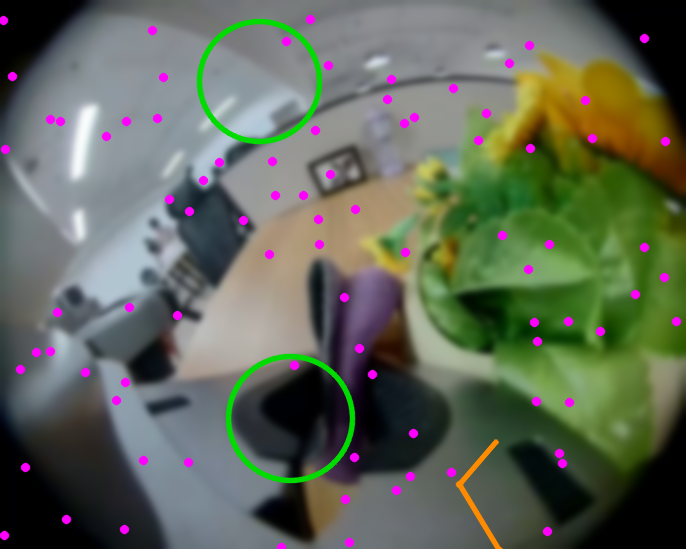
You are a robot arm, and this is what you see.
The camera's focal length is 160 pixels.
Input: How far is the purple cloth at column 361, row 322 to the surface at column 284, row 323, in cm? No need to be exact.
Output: My estimate is 15 cm.
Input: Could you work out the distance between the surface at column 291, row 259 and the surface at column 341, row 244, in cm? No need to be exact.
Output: Best guess: 10 cm.
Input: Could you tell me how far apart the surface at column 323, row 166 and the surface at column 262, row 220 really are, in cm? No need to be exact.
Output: Best guess: 32 cm.
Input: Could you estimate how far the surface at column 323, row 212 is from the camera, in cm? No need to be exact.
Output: It's about 39 cm away.
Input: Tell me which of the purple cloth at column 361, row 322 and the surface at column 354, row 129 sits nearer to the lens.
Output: The purple cloth at column 361, row 322 is in front.
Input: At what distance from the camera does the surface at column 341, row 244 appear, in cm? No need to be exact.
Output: Looks like 27 cm.
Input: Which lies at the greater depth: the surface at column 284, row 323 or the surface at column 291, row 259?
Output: The surface at column 291, row 259 is further away.
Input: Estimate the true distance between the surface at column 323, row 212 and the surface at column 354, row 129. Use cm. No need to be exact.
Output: About 27 cm.
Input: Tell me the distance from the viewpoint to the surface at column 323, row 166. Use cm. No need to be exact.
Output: About 42 cm.
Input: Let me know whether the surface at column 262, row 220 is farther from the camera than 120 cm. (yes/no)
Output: No
